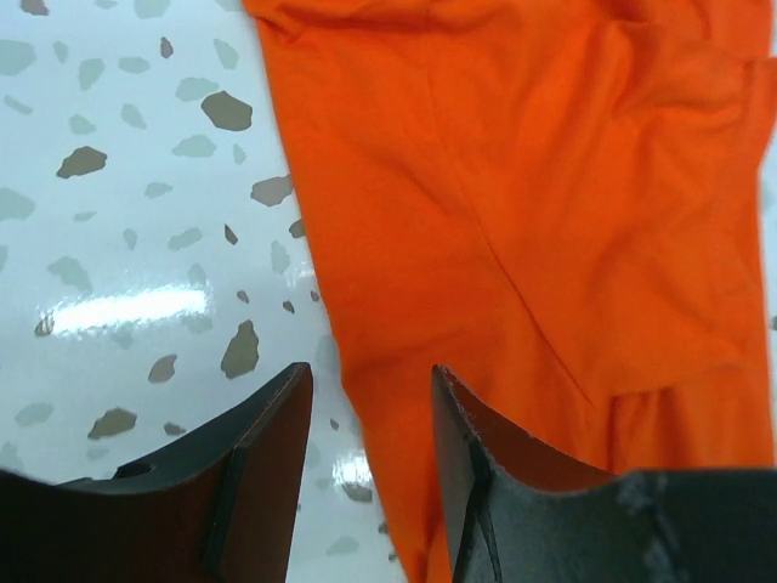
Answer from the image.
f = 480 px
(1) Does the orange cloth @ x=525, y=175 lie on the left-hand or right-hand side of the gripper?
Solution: The orange cloth? right.
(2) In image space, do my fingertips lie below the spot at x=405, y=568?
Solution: No.
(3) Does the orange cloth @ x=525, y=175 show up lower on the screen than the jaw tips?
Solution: No.
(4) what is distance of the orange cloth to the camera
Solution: Around 21.6 centimetres.
